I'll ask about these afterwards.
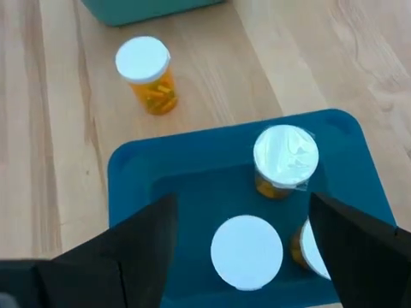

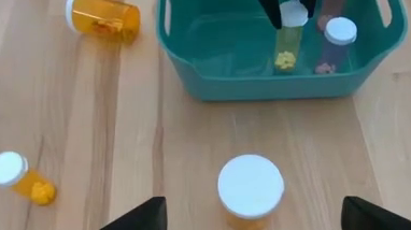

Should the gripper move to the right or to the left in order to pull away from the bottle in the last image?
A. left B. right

B.

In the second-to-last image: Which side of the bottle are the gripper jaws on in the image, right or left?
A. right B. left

A.

